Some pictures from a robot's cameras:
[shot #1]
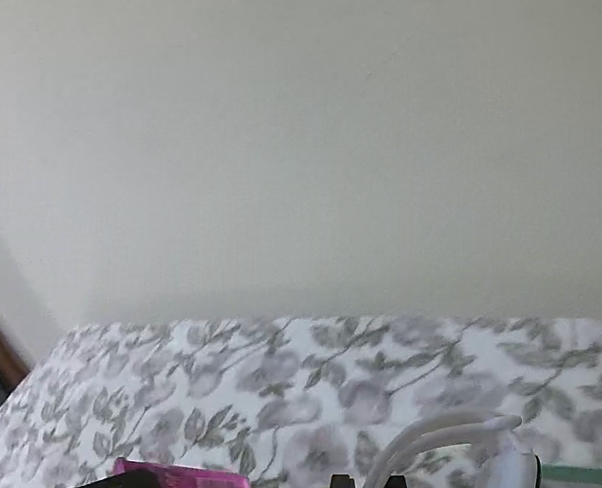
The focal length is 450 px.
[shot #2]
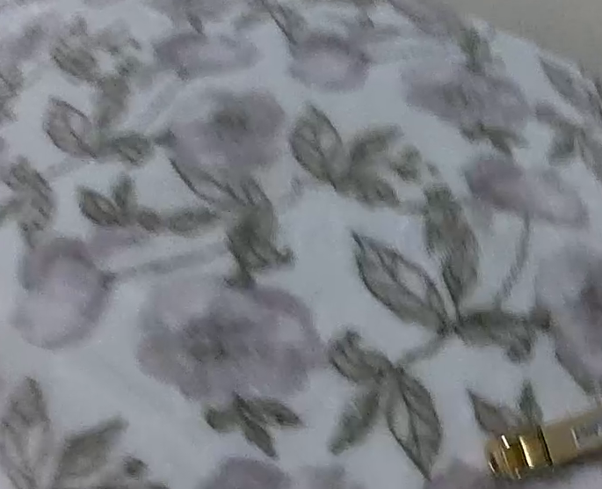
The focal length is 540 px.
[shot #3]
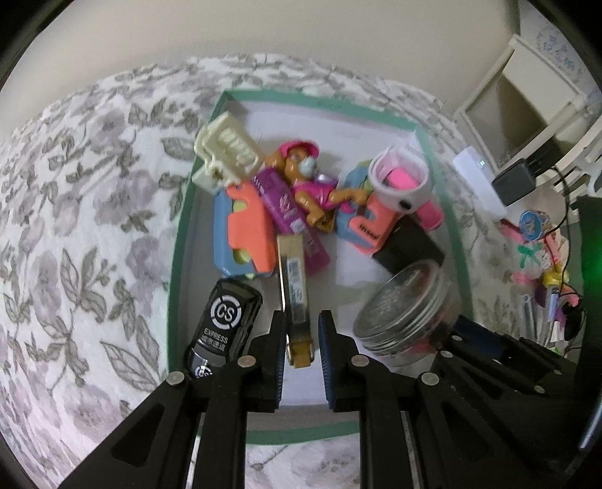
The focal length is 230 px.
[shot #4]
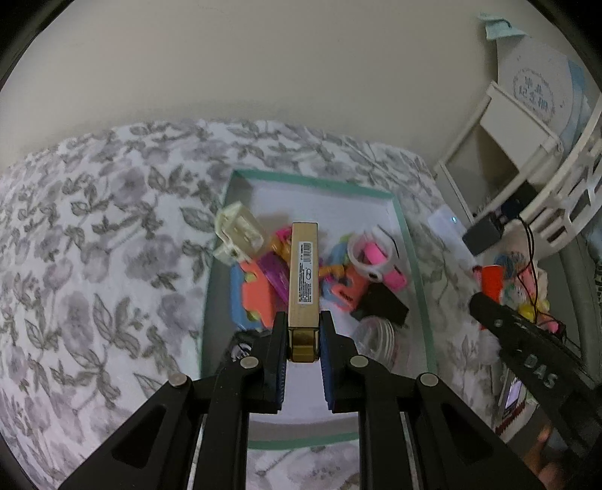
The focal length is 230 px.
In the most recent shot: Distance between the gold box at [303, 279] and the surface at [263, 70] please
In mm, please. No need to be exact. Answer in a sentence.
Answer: The 3D distance between the gold box at [303, 279] and the surface at [263, 70] comes to 399 mm.
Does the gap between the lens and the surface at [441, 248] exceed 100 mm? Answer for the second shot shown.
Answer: Yes
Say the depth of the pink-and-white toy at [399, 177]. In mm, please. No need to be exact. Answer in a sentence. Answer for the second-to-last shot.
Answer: The estimated depth of the pink-and-white toy at [399, 177] from the camera is 169 mm.
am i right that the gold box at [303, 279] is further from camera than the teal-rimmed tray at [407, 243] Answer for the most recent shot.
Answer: No
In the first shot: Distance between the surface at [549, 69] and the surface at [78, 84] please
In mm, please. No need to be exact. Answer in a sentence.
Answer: The vector from the surface at [549, 69] to the surface at [78, 84] has a length of 587 mm.
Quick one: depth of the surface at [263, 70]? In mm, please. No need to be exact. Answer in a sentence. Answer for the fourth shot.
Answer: The z-distance from the camera to the surface at [263, 70] is 307 mm.
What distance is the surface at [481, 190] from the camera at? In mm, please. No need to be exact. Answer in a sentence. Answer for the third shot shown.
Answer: The distance from the camera to the surface at [481, 190] is 244 mm.
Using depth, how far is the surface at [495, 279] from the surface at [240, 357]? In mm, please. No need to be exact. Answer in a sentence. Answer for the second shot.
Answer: distance from the surface at [495, 279] to the surface at [240, 357] is roughly 116 mm
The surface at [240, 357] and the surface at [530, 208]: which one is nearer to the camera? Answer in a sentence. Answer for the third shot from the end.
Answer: Of the two, the surface at [240, 357] and the surface at [530, 208], the one nearest the camera is the surface at [240, 357].
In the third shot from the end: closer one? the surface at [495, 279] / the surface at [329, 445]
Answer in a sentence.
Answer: From the camera's viewpoint, the closer of the surface at [495, 279] and the surface at [329, 445] is the surface at [329, 445].
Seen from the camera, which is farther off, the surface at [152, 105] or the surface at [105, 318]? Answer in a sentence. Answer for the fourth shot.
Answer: Of the surface at [152, 105] and the surface at [105, 318], the one farther from the camera is the surface at [152, 105].
